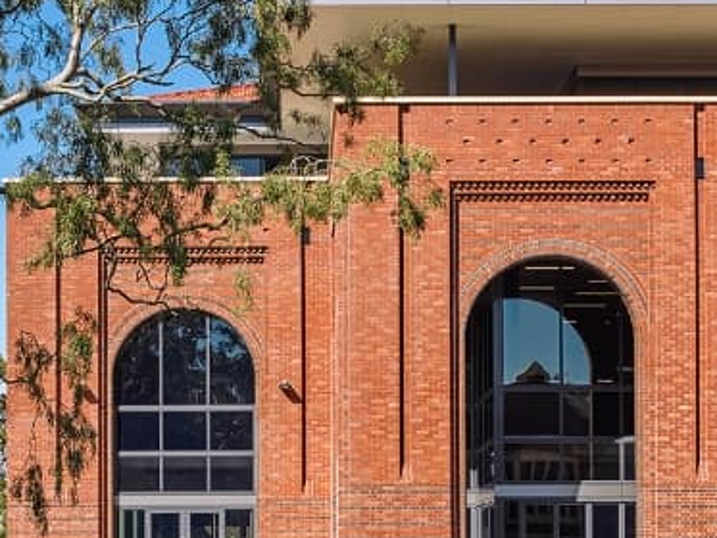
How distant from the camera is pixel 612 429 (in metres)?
29.7

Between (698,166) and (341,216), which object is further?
(698,166)

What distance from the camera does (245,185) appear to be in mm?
22486

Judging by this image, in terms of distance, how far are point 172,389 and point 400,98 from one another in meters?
7.39

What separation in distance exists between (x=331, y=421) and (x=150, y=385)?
336cm

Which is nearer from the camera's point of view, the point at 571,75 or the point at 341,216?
the point at 341,216

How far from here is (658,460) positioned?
28.3 meters

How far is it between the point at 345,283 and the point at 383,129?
276 cm

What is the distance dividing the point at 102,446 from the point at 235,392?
266cm

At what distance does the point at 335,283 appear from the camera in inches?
1263

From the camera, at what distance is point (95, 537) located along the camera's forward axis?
3134 cm

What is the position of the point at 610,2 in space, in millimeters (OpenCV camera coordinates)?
(4138, -4372, 29111)

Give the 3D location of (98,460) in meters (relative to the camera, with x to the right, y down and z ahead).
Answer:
(-4.63, 3.41, 31.41)

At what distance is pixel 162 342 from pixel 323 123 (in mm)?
4986

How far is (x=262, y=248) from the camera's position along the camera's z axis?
1285 inches

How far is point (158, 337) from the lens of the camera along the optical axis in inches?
1265

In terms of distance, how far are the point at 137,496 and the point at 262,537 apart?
7.81 ft

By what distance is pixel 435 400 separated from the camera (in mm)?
28366

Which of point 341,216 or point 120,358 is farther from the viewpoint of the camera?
point 120,358

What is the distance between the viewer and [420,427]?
28309 millimetres

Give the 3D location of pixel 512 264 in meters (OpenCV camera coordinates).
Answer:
(2.51, -0.08, 28.76)
